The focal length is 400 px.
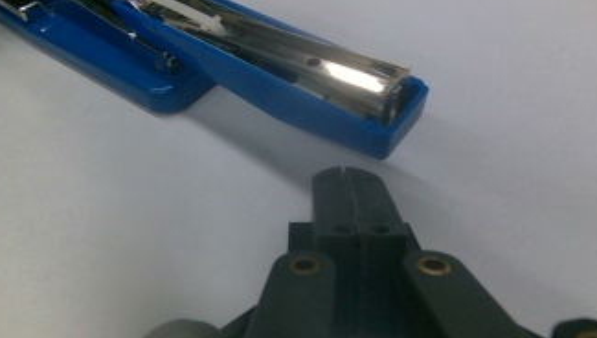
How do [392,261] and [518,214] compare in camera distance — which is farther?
[518,214]

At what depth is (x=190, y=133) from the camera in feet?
0.488

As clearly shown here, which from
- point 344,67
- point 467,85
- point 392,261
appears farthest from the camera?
point 467,85

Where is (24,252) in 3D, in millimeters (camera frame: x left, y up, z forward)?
(83, -26, 122)

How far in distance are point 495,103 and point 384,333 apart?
11.4cm

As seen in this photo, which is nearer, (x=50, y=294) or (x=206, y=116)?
(x=50, y=294)

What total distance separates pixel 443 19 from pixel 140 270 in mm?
168

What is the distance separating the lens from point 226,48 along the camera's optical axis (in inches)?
5.07

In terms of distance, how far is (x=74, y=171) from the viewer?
14.0cm

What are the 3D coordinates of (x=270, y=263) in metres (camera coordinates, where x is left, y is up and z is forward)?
(0.008, -0.028, 0.118)

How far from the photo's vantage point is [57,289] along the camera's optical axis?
115 mm

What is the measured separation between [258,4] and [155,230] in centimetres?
12.6

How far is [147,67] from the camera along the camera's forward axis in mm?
154

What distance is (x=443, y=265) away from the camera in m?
0.067

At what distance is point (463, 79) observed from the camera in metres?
0.162

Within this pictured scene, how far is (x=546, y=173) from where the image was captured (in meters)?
0.133

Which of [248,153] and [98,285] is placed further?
[248,153]

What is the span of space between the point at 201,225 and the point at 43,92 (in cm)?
9.6

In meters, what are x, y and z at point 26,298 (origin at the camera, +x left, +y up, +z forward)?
(0.077, -0.037, 0.114)

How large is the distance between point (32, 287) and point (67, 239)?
0.052ft

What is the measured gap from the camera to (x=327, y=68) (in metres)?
0.110

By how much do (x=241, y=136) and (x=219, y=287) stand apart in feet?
0.185

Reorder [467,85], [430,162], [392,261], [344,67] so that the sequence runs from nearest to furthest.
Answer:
[392,261] → [344,67] → [430,162] → [467,85]
